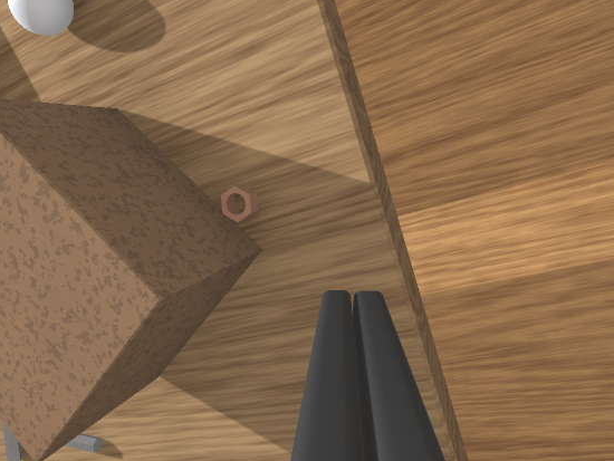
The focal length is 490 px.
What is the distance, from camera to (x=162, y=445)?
0.299m

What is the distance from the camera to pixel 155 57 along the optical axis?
0.254 m

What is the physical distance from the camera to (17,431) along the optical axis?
0.212m

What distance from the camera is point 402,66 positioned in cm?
89.4

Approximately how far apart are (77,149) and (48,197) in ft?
0.118

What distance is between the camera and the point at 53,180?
0.604 feet

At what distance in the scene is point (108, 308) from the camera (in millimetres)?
182

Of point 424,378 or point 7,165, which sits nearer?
point 7,165

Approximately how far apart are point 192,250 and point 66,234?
4.9cm

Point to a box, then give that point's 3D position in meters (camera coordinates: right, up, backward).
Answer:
(73, 262), at (-0.089, -0.012, -0.185)

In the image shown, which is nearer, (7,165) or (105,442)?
(7,165)

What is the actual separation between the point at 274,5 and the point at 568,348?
872mm

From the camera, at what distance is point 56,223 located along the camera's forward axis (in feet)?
0.604

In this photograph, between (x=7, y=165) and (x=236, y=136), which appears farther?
(x=236, y=136)

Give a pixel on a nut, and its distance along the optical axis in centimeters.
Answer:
[231, 208], 24.9 centimeters

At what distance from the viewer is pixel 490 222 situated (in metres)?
0.890

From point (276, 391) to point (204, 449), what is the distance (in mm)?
64

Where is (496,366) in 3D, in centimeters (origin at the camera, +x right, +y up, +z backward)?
(35.6, -25.6, -93.2)

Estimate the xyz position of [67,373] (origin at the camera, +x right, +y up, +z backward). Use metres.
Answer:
(-0.096, -0.057, -0.196)
